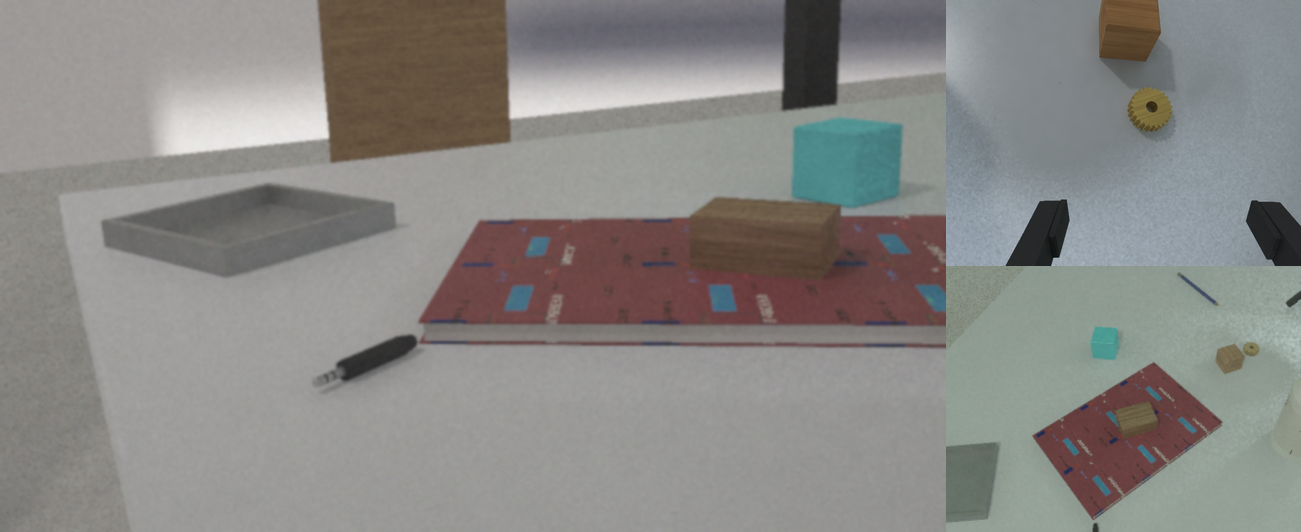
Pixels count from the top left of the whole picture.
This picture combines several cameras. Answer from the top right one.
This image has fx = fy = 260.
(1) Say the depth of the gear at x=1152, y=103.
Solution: 16.3 cm
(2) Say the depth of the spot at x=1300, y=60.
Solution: 21.3 cm
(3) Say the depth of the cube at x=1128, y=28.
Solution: 14.6 cm
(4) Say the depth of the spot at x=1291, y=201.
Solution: 17.2 cm
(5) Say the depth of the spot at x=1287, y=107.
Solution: 19.5 cm
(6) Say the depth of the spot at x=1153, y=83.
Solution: 17.6 cm
